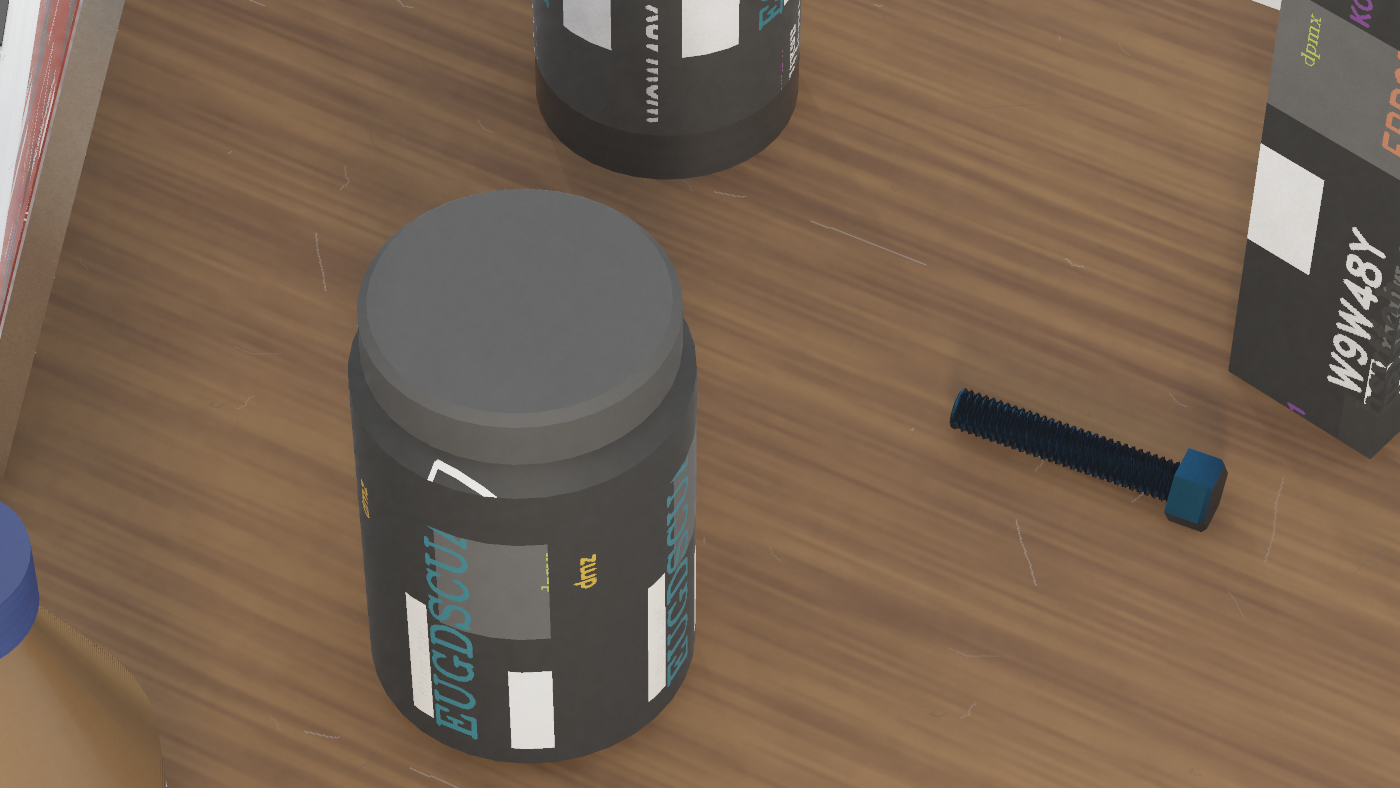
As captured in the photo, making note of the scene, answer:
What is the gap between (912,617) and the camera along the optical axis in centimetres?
94.7

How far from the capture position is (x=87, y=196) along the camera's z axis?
1.03 m

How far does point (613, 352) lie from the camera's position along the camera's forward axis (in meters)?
0.85

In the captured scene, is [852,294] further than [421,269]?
Yes

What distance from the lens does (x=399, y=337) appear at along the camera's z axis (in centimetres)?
84.9

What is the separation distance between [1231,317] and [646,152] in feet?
0.48

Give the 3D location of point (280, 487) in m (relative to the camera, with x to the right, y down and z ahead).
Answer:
(-0.095, 0.021, 0.971)

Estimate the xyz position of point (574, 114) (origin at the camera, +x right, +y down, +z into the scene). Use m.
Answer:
(-0.030, -0.067, 1.032)

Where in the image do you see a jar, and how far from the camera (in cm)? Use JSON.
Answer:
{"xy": [526, 474], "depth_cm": 84.7}

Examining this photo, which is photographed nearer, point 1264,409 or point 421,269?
point 421,269

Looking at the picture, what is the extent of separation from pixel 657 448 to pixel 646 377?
1.9cm

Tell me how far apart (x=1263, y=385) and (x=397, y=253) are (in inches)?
9.03

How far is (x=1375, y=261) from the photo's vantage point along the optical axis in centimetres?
93.5

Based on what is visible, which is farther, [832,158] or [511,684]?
[832,158]

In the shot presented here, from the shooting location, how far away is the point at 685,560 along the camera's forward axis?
2.946 ft

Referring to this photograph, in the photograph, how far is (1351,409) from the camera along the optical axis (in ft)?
3.19

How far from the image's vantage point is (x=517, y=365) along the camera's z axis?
84.4 centimetres
